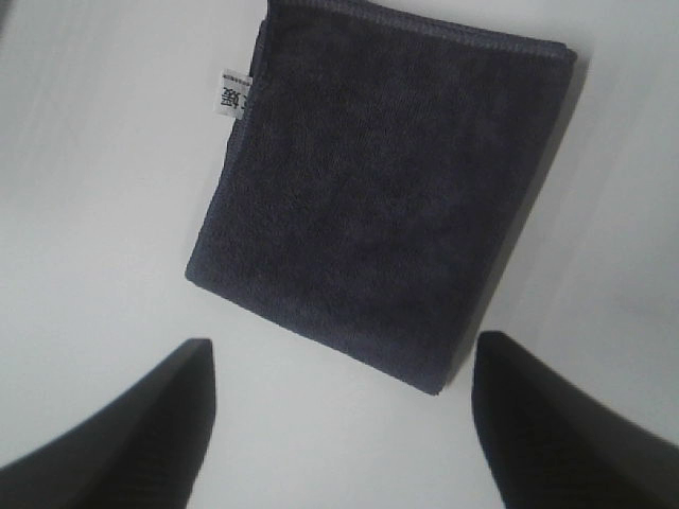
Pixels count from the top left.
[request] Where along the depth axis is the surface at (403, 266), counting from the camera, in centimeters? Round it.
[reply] 25
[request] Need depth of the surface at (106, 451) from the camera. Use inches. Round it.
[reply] 3
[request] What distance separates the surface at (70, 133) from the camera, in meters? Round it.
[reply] 0.35
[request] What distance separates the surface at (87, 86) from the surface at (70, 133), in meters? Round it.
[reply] 0.03
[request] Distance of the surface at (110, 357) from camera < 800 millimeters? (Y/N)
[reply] Y
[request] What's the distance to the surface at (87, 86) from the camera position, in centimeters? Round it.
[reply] 34
